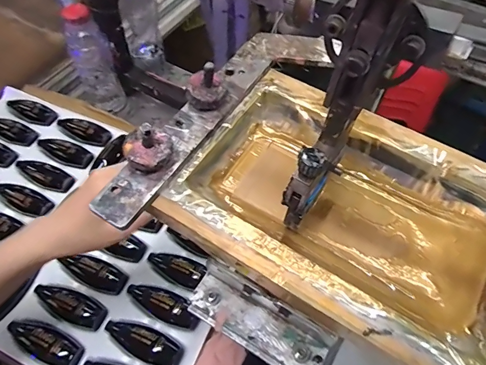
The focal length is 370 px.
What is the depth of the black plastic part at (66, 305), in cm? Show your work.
Edges: (34, 290), (104, 320)
Actual size: about 10.2 cm
Size in the image = sqrt((104 - 34)^2 + (320 - 290)^2) = 76 px
Depth = focal length * actual size / size in the image = 370 * 10.2 / 76 = 49.7 cm
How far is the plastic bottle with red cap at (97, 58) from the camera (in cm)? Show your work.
Edges: (70, 4), (114, 113)
Actual size: about 20.7 cm
Size in the image = sqrt((114 - 70)^2 + (113 - 4)^2) = 118 px
Depth = focal length * actual size / size in the image = 370 * 20.7 / 118 = 64.9 cm
